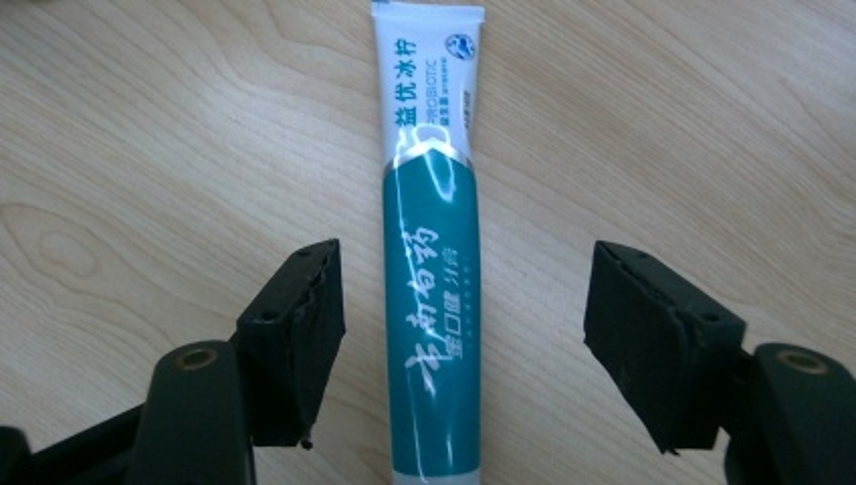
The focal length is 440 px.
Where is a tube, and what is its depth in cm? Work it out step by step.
Position in the image: (433, 263)
Edges: (384, 242), (479, 242)
Size in pixels = 479 - 384 = 95 px
Physical size ≈ 3.4 cm
Depth = focal length · physical size / size in pixels = 440 · 3.4 / 95 = 15.7 cm
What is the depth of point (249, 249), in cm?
16.9
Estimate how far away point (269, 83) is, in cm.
17.9
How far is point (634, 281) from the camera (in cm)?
8.2
